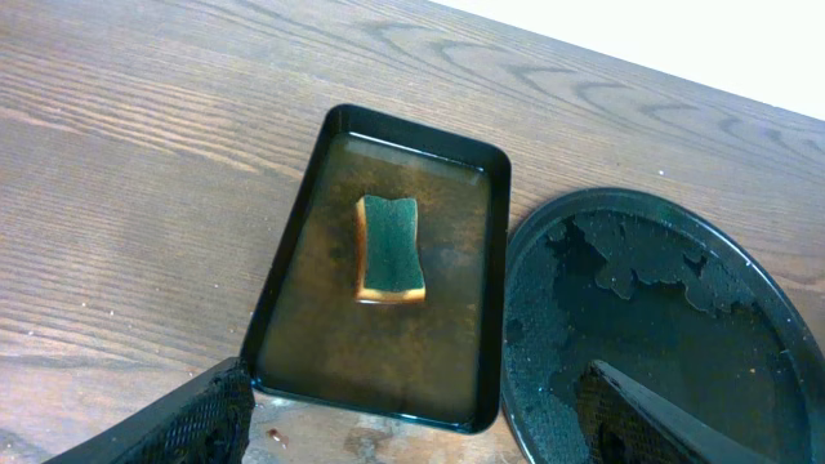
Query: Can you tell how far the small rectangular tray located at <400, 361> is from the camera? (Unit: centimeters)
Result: About 33.8 cm.
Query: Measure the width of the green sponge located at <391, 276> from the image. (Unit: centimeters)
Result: I'd say 4.7 cm.
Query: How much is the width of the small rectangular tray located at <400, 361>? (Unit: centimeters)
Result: Close to 19.2 cm.
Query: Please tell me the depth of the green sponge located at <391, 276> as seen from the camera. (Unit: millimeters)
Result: Depth: 339 mm.
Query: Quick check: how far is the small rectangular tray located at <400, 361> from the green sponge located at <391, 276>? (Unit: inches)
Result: I'd say 2.7 in.
